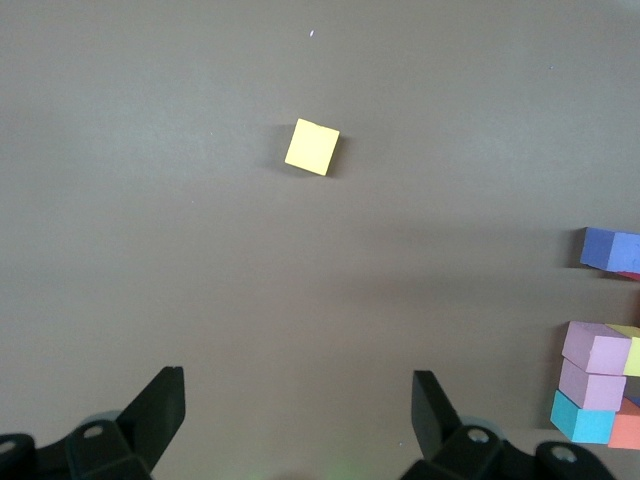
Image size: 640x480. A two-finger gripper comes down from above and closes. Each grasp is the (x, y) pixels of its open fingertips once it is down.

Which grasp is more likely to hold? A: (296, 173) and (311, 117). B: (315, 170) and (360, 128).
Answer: A

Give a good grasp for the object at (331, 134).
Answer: [[286, 139], [337, 157]]

